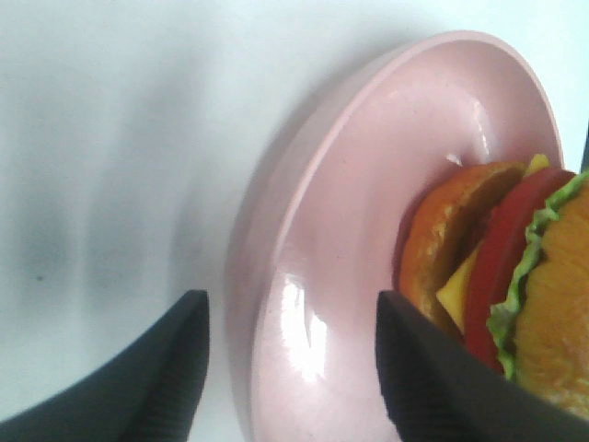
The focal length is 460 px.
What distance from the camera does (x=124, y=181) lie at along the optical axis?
128 millimetres

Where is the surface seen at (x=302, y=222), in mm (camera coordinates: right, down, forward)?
(3, 7, 161)

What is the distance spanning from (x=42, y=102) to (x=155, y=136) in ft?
0.10

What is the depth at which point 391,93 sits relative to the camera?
184 mm

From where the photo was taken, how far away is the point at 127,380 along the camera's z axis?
75 mm

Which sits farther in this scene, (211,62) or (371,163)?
(371,163)

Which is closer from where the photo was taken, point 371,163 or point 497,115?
point 371,163

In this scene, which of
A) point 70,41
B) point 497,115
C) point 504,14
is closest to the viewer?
point 70,41

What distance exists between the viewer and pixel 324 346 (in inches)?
7.12

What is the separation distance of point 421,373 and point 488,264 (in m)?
0.09

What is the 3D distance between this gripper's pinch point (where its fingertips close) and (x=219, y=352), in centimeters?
4.7

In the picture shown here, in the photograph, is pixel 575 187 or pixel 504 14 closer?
pixel 575 187

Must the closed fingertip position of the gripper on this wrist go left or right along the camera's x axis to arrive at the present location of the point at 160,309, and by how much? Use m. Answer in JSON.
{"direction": "left", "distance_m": 0.041}

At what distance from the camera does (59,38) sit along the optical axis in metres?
0.11

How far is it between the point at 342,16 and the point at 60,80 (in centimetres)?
10.3

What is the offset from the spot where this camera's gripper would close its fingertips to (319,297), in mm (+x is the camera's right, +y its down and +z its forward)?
(10, 5, 56)

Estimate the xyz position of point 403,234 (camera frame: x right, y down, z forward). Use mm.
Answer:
(48, 14, 202)

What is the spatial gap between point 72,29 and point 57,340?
8.0cm

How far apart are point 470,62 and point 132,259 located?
15.0cm

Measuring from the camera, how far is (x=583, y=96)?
0.33m

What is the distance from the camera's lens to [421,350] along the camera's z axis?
91 mm

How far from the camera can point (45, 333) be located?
4.79 inches

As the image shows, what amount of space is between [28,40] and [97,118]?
0.90 inches

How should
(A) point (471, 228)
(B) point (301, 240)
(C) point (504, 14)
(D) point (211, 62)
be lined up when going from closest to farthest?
1. (D) point (211, 62)
2. (B) point (301, 240)
3. (A) point (471, 228)
4. (C) point (504, 14)

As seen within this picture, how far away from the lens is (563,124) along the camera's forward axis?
0.32 metres

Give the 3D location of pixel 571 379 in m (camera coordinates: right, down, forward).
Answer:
(0.089, 0.057, 0.149)

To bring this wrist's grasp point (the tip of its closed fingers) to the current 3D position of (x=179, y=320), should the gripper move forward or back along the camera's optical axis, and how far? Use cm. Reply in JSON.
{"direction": "back", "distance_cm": 2.4}
